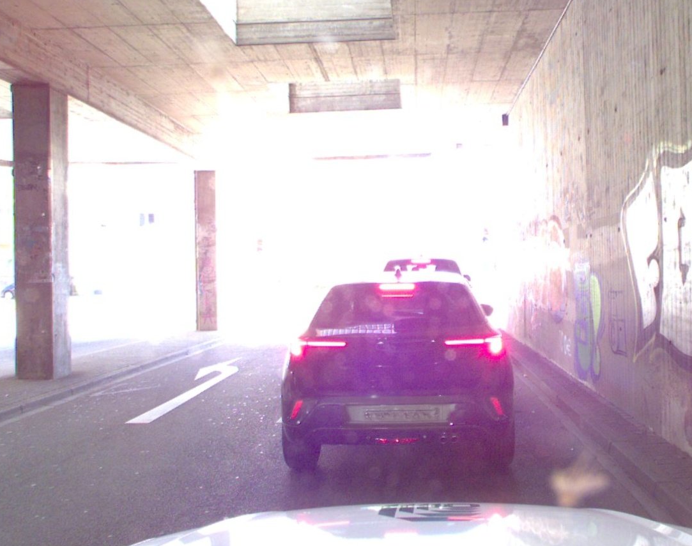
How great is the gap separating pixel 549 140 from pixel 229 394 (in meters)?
5.82

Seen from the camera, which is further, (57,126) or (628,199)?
(57,126)

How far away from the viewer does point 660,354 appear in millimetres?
4915

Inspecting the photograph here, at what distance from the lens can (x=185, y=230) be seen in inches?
1957

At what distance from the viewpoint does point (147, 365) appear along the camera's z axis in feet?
34.8

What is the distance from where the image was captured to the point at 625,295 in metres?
5.85

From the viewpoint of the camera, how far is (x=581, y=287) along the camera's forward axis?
743cm

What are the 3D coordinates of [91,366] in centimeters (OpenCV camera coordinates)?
(-389, 143, 1028)

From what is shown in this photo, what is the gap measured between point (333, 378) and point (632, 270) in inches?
122

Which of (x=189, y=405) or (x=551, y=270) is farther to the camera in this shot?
(x=551, y=270)

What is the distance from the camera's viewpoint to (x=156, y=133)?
500 inches

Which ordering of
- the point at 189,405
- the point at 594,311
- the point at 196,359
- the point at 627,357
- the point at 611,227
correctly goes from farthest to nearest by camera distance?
the point at 196,359, the point at 189,405, the point at 594,311, the point at 611,227, the point at 627,357

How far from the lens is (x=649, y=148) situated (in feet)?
16.7

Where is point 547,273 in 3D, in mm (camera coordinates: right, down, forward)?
(3263, -3, 9537)

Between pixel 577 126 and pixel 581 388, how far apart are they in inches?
126

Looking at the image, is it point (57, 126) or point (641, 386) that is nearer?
point (641, 386)

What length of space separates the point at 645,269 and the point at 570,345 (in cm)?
306

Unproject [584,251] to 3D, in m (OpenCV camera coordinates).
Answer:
(2.98, -0.27, 7.34)

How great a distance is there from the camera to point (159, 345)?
42.6 feet

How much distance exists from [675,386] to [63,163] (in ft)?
27.7

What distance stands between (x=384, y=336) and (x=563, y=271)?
4.91 metres

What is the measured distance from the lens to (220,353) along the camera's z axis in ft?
40.4

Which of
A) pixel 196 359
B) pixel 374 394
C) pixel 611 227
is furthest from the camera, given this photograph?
pixel 196 359
